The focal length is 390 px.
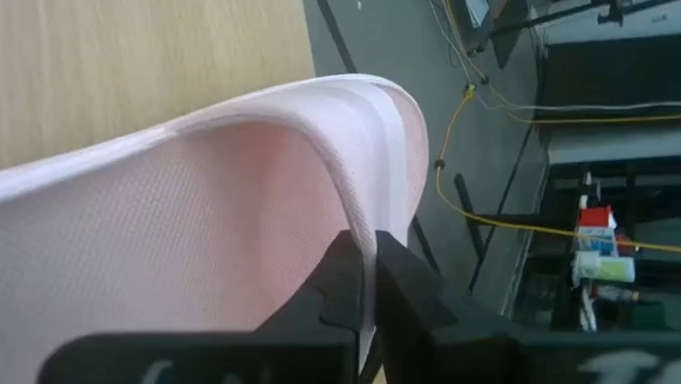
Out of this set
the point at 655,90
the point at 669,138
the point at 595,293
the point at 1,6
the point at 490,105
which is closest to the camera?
the point at 1,6

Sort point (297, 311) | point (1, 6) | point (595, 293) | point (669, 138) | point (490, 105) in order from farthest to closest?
point (669, 138), point (490, 105), point (595, 293), point (1, 6), point (297, 311)

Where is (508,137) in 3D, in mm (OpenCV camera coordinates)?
(1605, -520, 3713)

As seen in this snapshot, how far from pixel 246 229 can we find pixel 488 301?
130.55 inches

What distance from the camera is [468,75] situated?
3010mm

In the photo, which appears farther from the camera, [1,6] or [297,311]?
[1,6]

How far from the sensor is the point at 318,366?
0.034 metres

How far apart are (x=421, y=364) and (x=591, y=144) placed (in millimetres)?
5534

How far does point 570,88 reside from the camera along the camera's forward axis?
428.3cm

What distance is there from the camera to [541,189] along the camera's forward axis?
4525mm

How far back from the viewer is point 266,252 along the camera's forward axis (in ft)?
0.497

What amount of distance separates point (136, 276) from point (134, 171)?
1.41 inches

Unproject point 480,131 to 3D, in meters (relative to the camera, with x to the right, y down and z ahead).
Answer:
(1.135, -0.493, 3.167)

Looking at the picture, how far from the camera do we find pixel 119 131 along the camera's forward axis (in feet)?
0.435

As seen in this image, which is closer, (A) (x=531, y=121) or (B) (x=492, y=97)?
(B) (x=492, y=97)

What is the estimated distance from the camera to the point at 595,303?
2.165 m

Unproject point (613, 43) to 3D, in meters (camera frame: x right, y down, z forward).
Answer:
(2.960, -1.606, 4.200)

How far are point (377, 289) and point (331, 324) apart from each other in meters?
0.032

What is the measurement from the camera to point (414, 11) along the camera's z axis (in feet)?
7.904

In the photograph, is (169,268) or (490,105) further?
(490,105)

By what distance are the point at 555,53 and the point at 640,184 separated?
1.935 metres

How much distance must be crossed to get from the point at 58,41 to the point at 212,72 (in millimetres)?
55

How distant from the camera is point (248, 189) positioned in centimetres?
14.1
